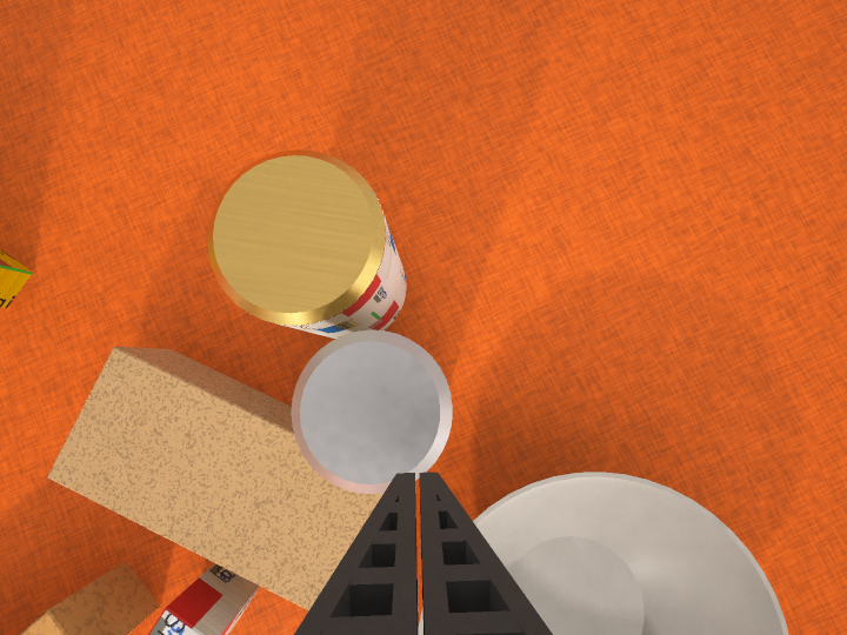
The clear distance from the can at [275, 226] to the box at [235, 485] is 4.8 cm.
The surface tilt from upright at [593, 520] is 49°.
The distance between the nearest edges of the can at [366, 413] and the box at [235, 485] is 1.0 cm.
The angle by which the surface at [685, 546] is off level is 46°.
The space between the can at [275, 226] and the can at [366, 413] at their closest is 0.9 cm.
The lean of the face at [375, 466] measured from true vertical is 90°.
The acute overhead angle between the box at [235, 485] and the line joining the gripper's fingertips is 26°.
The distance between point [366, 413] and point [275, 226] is 7.5 cm.
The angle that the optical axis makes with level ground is 84°.
